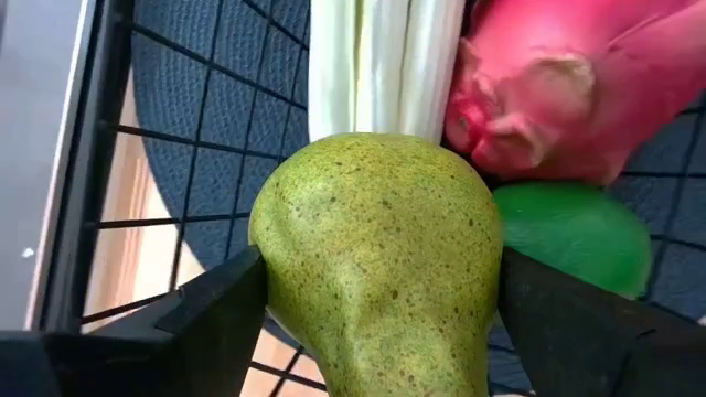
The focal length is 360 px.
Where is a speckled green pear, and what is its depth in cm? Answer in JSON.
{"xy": [376, 232], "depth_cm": 8.4}
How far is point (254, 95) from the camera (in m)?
0.216
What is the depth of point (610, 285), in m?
0.123
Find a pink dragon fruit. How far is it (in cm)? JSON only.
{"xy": [579, 72], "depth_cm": 10.8}
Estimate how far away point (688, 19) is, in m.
0.103
